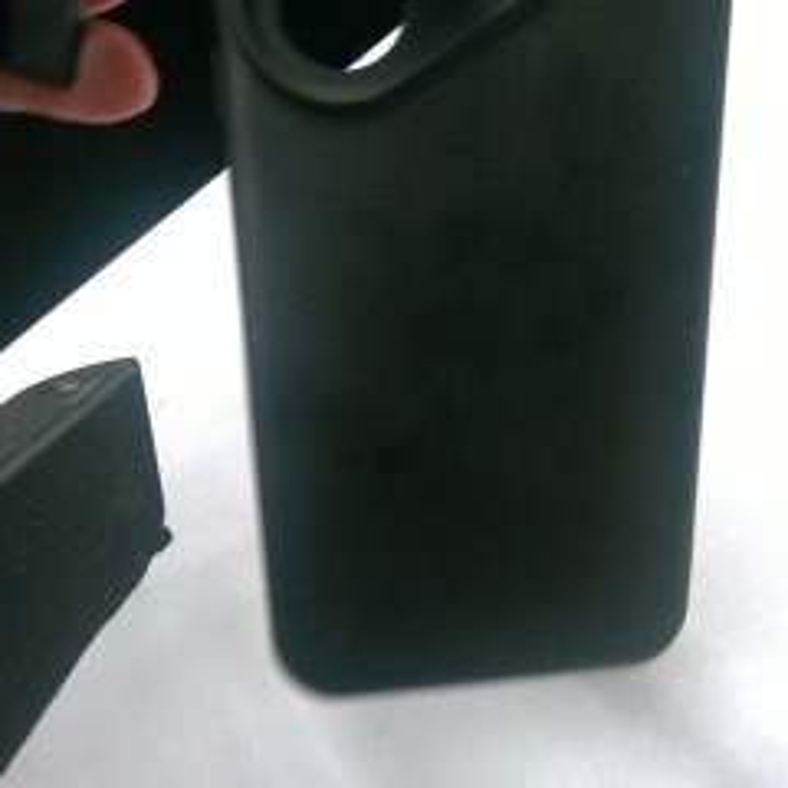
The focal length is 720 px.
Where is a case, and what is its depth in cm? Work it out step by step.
Location: (471, 346)
Opposite edges: (247, 348), (704, 348)
Apparent size = 704 - 247 = 457 px
Actual size: about 6.9 cm
Depth = focal length * actual size / apparent size = 720 * 6.9 / 457 = 10.9 cm
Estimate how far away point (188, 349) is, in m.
0.336
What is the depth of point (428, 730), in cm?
18.2
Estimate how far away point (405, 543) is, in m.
0.112
